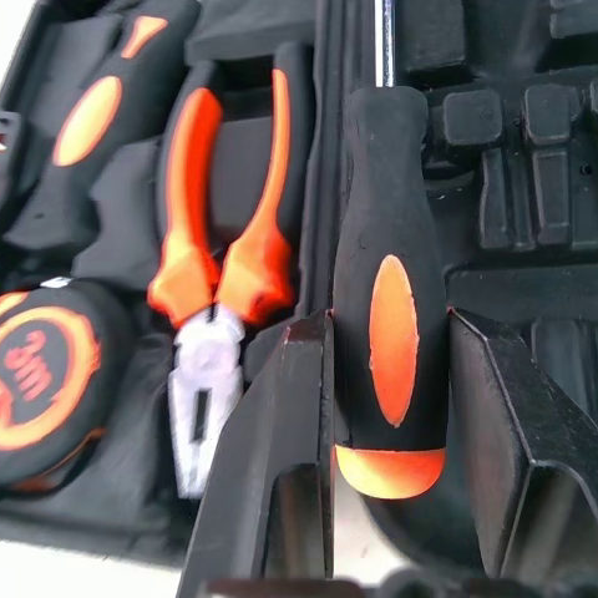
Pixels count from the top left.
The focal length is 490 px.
(1) If you measured the screwdriver with a tape, what would you get along its longest side in mm? Digits only.
Solution: 80
(2) With the gripper opened to 9 millimeters, will the screwdriver fit between the fingers? Reply YES or NO.
Solution: NO.
